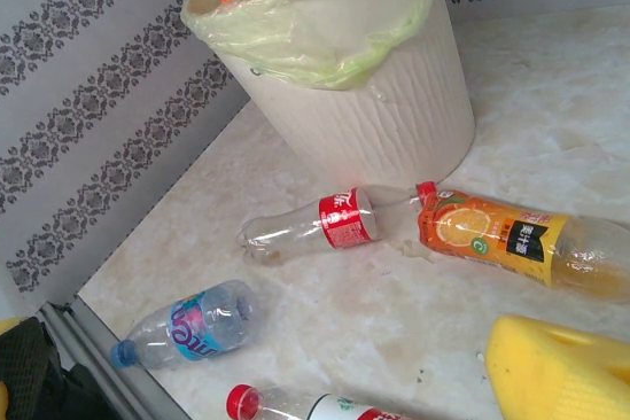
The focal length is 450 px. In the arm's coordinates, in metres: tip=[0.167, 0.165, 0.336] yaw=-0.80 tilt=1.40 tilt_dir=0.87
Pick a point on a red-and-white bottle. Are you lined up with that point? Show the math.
Red-and-white bottle: at (279, 413)
Spot straight below the gripper: below the image
Error right in the image: about -0.159 m
Error up in the image: about 0.141 m
Image right, in the arm's axes = (cos(yaw), sin(yaw)) = (cos(-0.80), sin(-0.80)) = (0.697, -0.717)
Image up, in the arm's axes = (-sin(yaw), cos(yaw)) = (0.717, 0.697)
Move = error right * image right + error up * image up = -0.159 * (0.697, -0.717) + 0.141 * (0.717, 0.697) = (-0.010, 0.212) m
Target = tip + move = (0.167, 0.165) + (-0.010, 0.212) = (0.157, 0.377) m
Distance to move = sqrt((-0.010)^2 + 0.212^2) = 0.212 m
Lined up (within 0.02 m)? 0.212 >= 0.02, so no
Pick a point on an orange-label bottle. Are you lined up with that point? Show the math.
Orange-label bottle: at (465, 226)
Spot straight below the gripper: below the image
Error right in the image: about 0.059 m
Error up in the image: about 0.238 m
Image right, in the arm's axes = (cos(yaw), sin(yaw)) = (cos(-0.80), sin(-0.80)) = (0.697, -0.717)
Image up, in the arm's axes = (-sin(yaw), cos(yaw)) = (0.717, 0.697)
Move = error right * image right + error up * image up = 0.059 * (0.697, -0.717) + 0.238 * (0.717, 0.697) = (0.212, 0.124) m
Target = tip + move = (0.167, 0.165) + (0.212, 0.124) = (0.379, 0.289) m
Distance to move = sqrt(0.212^2 + 0.124^2) = 0.246 m
Lined up (within 0.02 m)? 0.246 >= 0.02, so no
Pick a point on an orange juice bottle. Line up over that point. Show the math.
Orange juice bottle: at (580, 255)
Spot straight below the gripper: below the image
Error right in the image: about 0.123 m
Error up in the image: about 0.176 m
Image right, in the arm's axes = (cos(yaw), sin(yaw)) = (cos(-0.80), sin(-0.80)) = (0.697, -0.717)
Image up, in the arm's axes = (-sin(yaw), cos(yaw)) = (0.717, 0.697)
Move = error right * image right + error up * image up = 0.123 * (0.697, -0.717) + 0.176 * (0.717, 0.697) = (0.212, 0.034) m
Target = tip + move = (0.167, 0.165) + (0.212, 0.034) = (0.379, 0.199) m
Distance to move = sqrt(0.212^2 + 0.034^2) = 0.215 m
Already lined up (within 0.02 m)? 0.215 >= 0.02, so no
